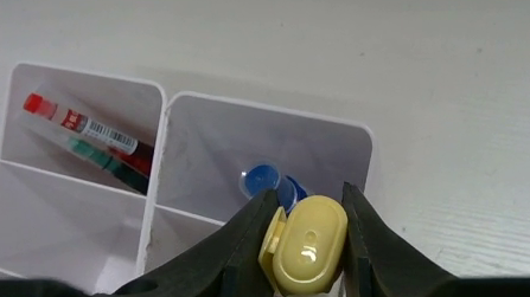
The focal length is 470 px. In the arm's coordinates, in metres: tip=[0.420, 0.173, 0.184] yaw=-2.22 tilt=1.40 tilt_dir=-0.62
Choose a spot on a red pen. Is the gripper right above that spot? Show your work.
Red pen: pixel (74, 123)
Spot straight below the gripper: (369, 294)
Error right in the picture ≈ -0.136 m
Error up in the picture ≈ 0.070 m
Picture right, in the arm's axes = (cos(yaw), sin(yaw)) = (cos(-2.22), sin(-2.22)) = (-0.605, -0.797)
Picture up, in the arm's axes = (-sin(yaw), cos(yaw)) = (0.797, -0.605)
Move = error right × picture right + error up × picture up = -0.136 × (-0.605, -0.797) + 0.070 × (0.797, -0.605) = (0.138, 0.066) m
New position = tip + move = (0.420, 0.173) + (0.138, 0.066) = (0.558, 0.239) m
Distance to move = √(0.138² + 0.066²) = 0.153 m
Lined up (within 0.02 m)? 0.153 ≥ 0.02, so no
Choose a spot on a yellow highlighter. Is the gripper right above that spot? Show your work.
Yellow highlighter: pixel (305, 250)
Spot straight below the gripper: (369, 294)
Error right in the picture ≈ 0.006 m, ignoring height (the point only appears left of the landing spot because of the viewpoint)
Error up in the picture ≈ -0.027 m, ignoring height (the point only appears above the landing spot because of the viewpoint)
Picture right, in the arm's axes = (cos(yaw), sin(yaw)) = (cos(-2.22), sin(-2.22)) = (-0.605, -0.797)
Picture up, in the arm's axes = (-sin(yaw), cos(yaw)) = (0.797, -0.605)
Move = error right × picture right + error up × picture up = 0.006 × (-0.605, -0.797) + (-0.027) × (0.797, -0.605) = (-0.025, 0.012) m
New position = tip + move = (0.420, 0.173) + (-0.025, 0.012) = (0.395, 0.185) m
Distance to move = √((-0.025)² + 0.012²) = 0.028 m
Lined up (within 0.02 m)? 0.028 ≥ 0.02, so no
